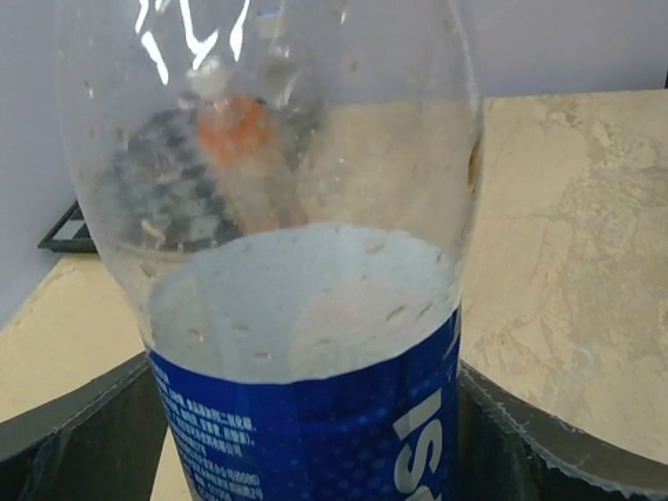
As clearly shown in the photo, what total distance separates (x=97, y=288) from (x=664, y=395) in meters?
0.577

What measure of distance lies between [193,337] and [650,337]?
0.425 metres

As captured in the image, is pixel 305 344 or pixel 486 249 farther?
pixel 486 249

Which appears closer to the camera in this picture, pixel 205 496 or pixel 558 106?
pixel 205 496

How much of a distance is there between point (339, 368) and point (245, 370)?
0.013 m

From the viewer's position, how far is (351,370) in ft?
0.251

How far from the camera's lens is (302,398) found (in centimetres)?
7.5

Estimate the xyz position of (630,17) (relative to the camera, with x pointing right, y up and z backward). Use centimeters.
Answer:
(32.8, 25.8, -60.4)

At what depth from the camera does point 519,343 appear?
0.432m

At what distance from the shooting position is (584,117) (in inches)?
24.36

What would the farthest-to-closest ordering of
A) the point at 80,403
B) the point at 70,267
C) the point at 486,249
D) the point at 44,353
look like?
the point at 70,267
the point at 44,353
the point at 486,249
the point at 80,403

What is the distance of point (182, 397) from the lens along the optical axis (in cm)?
8.1

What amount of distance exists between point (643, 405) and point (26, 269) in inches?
27.57

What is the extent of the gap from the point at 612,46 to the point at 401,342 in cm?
68.0

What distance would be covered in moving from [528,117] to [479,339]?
1.072 feet

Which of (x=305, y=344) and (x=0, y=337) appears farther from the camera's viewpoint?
(x=0, y=337)

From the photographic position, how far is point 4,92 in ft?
2.170

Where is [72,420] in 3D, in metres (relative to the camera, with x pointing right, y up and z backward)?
(-0.046, -0.030, -0.092)

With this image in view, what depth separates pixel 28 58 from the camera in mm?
689

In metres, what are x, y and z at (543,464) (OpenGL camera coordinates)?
(0.030, -0.031, -0.076)

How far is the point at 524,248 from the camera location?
50.4cm

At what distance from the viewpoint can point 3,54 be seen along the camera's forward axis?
659 millimetres

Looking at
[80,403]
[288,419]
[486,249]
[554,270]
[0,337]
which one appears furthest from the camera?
[0,337]
